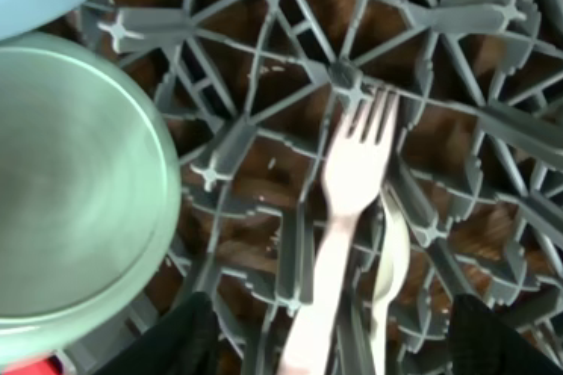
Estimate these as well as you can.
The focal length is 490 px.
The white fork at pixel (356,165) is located 12.7 centimetres from the end effector's fingertips.
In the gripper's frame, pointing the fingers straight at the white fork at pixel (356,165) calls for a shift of 1.0 centimetres right and 3.2 centimetres down.
